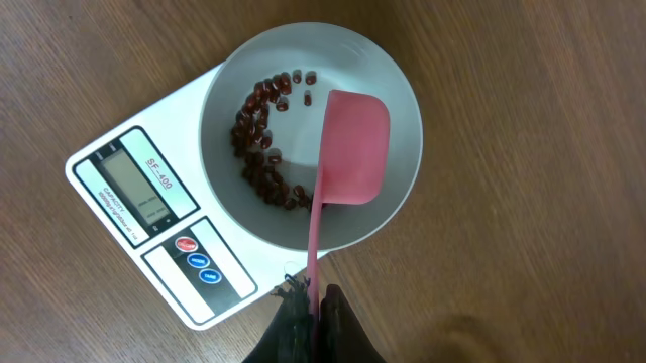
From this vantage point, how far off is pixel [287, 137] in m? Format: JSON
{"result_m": 0.212}

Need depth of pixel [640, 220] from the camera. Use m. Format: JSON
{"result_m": 0.331}

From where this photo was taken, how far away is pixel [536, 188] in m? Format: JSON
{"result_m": 0.302}

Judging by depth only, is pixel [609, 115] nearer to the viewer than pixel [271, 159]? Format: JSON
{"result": false}

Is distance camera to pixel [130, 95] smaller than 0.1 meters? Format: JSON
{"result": false}

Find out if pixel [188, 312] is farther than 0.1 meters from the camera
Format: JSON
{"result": true}

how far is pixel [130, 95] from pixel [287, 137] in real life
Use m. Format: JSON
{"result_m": 0.117}

